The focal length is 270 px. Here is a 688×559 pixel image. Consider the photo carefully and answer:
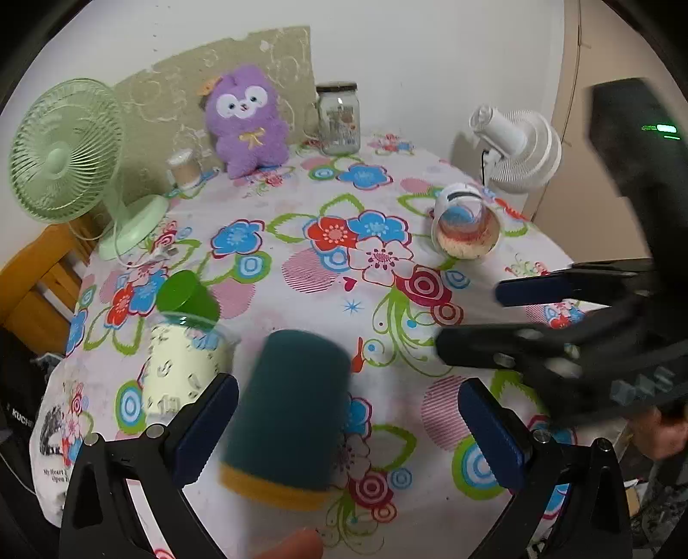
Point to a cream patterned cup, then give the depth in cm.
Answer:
(185,370), 14.4 cm

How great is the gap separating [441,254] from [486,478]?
0.730 feet

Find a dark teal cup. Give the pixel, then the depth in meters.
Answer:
(293,413), 0.130 meters

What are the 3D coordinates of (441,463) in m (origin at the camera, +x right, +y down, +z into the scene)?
(0.068, 0.116, 0.153)

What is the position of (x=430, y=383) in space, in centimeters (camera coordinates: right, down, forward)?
(6.5, 6.5, 19.0)

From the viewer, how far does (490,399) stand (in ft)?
0.283

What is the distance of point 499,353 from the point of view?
0.288 feet

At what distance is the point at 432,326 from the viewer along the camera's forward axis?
8.67 inches

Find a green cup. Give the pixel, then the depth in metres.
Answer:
(187,297), 0.195 metres

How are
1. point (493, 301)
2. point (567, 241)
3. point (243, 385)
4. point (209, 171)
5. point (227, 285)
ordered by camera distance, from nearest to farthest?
point (243, 385) < point (493, 301) < point (227, 285) < point (209, 171) < point (567, 241)

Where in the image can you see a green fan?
[65,151]

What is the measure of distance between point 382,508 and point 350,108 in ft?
1.717

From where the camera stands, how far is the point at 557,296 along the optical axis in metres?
0.132

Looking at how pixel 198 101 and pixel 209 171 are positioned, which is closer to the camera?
pixel 198 101

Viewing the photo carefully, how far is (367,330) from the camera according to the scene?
0.727 ft

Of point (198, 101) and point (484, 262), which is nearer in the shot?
point (484, 262)

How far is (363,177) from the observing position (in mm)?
381

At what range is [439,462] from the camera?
15.4 centimetres

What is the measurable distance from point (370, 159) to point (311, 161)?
106 millimetres

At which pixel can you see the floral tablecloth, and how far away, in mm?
(327, 267), 267 mm

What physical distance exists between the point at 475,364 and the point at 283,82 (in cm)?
58.0

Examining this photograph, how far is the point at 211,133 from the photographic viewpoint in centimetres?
40.5
